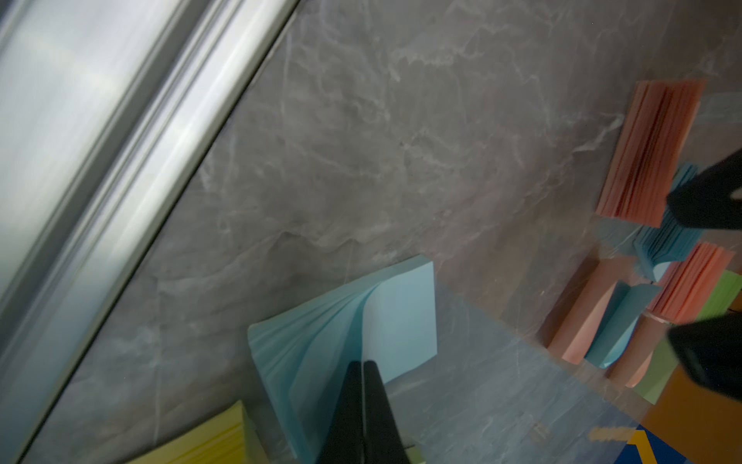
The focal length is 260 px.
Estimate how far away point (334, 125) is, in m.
0.088
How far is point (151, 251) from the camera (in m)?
0.076
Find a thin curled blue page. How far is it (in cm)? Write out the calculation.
Location: (372, 319)
Edge pixels: (270, 399), (435, 328)
Size in pixels = √((435 − 270)² + (399 − 328)²) = 180 px
True size ≈ 8.0 cm
Depth = focal length × true size ÷ size in pixels = 260 × 8.0 ÷ 180 = 11.6 cm
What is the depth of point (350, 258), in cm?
10.5
